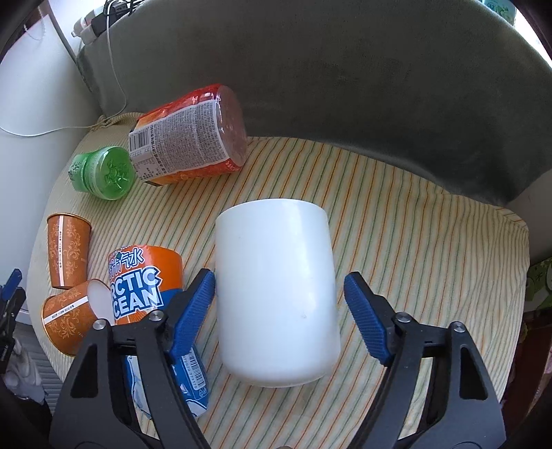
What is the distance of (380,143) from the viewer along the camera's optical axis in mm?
207

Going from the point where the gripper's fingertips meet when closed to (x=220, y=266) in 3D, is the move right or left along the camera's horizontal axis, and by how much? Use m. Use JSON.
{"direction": "left", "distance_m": 0.031}

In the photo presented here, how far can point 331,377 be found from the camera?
122 mm

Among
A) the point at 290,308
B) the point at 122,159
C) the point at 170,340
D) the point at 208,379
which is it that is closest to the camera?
the point at 170,340

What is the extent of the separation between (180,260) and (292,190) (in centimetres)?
11.3

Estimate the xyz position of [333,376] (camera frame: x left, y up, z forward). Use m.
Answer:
(-0.042, -0.118, 0.122)

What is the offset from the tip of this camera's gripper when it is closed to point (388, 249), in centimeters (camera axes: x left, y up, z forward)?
(-8.9, 1.2, 2.6)

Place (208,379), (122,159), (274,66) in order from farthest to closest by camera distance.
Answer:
(122,159)
(274,66)
(208,379)

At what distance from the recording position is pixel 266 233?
102mm

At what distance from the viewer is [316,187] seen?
18.7cm

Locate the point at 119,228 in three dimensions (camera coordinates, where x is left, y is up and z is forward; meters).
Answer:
(0.187, -0.012, 0.201)

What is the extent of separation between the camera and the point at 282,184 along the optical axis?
19.3 centimetres

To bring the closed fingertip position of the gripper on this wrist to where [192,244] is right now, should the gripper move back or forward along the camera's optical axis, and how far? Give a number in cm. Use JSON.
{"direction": "forward", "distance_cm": 5.2}

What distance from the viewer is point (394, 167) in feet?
0.602

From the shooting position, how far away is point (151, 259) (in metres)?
0.124

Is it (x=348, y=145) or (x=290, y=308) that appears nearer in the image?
(x=290, y=308)

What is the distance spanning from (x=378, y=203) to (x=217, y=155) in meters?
0.140

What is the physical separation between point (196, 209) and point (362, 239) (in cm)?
15.2

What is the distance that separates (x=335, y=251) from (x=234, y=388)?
0.139m

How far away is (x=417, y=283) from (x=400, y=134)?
15.2 centimetres

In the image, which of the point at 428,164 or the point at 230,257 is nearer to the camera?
the point at 230,257

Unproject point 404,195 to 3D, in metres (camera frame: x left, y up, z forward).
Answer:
(-0.117, 0.021, 0.169)

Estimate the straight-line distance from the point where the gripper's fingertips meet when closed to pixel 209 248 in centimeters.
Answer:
7.7

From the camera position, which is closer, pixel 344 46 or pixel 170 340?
pixel 170 340

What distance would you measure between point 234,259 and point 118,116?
422 millimetres

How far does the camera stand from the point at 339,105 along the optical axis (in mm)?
191

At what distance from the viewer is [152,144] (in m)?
0.148
